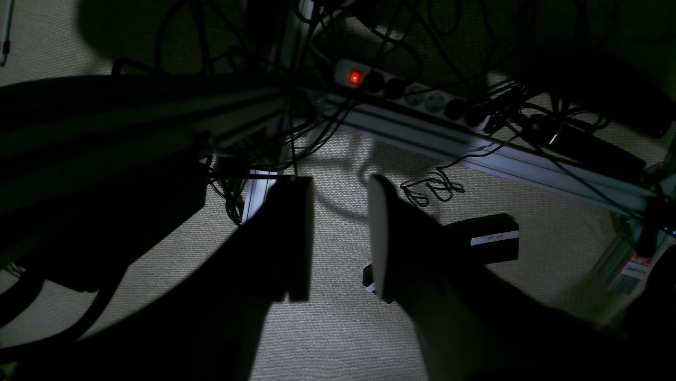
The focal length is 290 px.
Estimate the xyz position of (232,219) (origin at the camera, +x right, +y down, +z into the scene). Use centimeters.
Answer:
(-26.6, 7.2, 72.4)

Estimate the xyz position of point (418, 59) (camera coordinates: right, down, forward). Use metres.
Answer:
(0.159, -0.261, 0.576)

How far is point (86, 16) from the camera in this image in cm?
61.2

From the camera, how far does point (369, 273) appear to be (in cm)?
74.3

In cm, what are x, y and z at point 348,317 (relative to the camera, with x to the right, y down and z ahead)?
(2.7, 35.2, 80.6)

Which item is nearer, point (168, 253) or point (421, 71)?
point (421, 71)

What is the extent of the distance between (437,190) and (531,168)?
0.604 feet

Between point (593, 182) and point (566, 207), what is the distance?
80 millimetres

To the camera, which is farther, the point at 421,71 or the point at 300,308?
the point at 300,308

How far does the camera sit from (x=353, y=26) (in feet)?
1.839

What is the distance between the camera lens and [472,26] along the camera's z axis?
54.2cm

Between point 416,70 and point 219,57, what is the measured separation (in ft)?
1.356

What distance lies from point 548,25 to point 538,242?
457 mm

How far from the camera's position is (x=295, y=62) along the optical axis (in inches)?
22.38

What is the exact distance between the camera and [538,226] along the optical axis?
0.656m

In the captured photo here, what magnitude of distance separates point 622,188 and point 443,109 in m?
0.396

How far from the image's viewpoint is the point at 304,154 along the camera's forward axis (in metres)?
0.640

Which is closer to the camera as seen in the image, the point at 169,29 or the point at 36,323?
the point at 169,29

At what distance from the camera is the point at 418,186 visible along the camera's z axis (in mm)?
653

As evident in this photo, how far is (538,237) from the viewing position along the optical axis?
66.8cm

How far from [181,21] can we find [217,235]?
50.3cm
